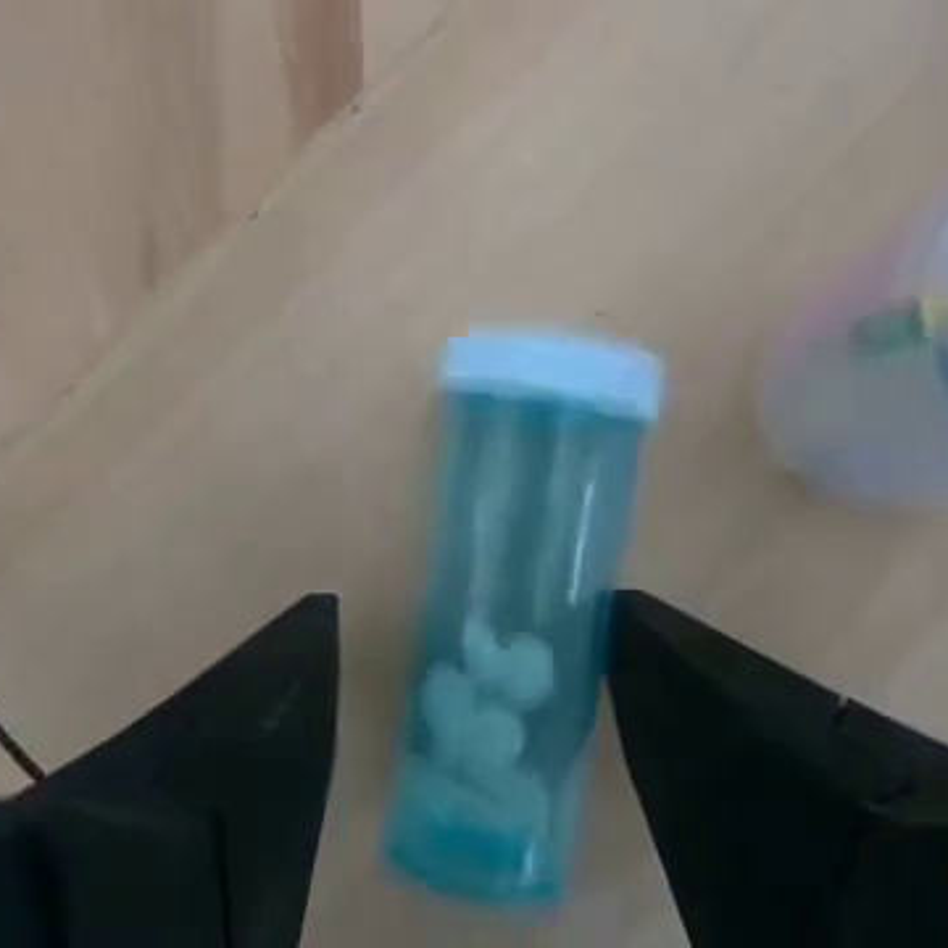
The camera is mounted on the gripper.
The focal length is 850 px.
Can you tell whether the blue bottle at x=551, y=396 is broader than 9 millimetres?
Yes
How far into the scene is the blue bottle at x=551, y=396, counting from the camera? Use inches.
Depth: 3.8 inches.
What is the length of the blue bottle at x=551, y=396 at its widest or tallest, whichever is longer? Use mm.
Roughly 65 millimetres.
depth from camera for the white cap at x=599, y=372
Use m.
Maybe 0.096 metres.
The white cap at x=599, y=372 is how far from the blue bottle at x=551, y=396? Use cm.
Looks like 0.6 centimetres.
